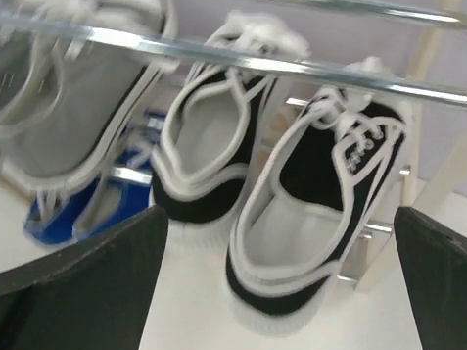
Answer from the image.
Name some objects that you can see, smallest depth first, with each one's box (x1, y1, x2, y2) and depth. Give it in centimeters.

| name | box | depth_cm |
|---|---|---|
| black and white sneaker | [151, 12, 308, 248] | 23.9 |
| black and white sneaker | [225, 87, 412, 335] | 27.5 |
| blue shoe | [24, 179, 99, 246] | 41.2 |

